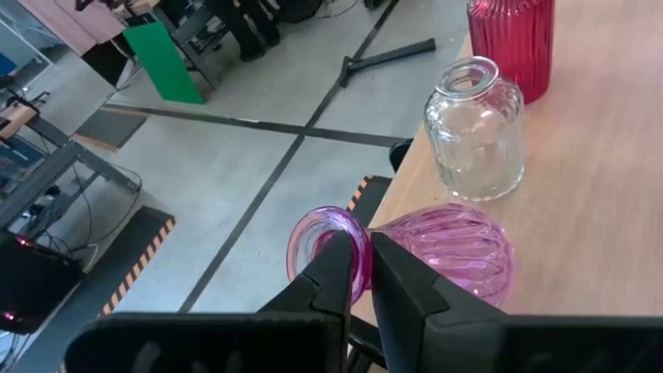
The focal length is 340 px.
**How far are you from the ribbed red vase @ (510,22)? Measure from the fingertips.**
22.3 cm

